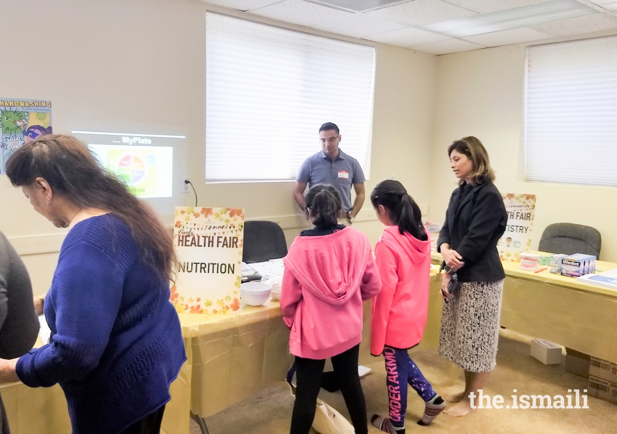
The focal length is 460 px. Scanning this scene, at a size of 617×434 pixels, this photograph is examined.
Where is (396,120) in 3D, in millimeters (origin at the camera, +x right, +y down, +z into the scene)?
(896, -979, 4637)

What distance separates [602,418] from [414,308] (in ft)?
4.35

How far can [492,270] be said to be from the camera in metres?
2.29

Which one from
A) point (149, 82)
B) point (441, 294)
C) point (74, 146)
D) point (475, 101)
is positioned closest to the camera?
point (74, 146)

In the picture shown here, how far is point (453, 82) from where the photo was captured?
15.8 ft

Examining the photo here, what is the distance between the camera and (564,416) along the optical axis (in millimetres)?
2518

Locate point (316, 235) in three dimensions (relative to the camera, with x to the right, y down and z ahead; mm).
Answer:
(34, 73, 1846)

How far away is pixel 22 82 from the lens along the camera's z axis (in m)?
2.59

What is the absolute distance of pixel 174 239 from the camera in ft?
6.02

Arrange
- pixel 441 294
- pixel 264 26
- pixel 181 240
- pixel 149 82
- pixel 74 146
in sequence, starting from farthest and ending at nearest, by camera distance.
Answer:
pixel 264 26, pixel 149 82, pixel 441 294, pixel 181 240, pixel 74 146

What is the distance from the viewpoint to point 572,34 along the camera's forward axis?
151 inches

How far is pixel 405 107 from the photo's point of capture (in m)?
4.70

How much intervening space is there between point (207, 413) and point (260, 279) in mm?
633

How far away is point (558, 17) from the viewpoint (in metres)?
3.35

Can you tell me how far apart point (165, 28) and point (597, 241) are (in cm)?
366

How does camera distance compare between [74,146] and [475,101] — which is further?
[475,101]

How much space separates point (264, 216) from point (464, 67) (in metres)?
2.65

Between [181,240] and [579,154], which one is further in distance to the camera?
[579,154]

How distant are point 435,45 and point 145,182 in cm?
304

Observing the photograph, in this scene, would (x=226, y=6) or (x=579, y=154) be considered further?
(x=579, y=154)

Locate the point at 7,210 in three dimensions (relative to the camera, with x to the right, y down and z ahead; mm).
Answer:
(-1744, -35, 2639)

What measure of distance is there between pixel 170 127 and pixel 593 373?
3152mm

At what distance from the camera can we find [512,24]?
11.7 feet
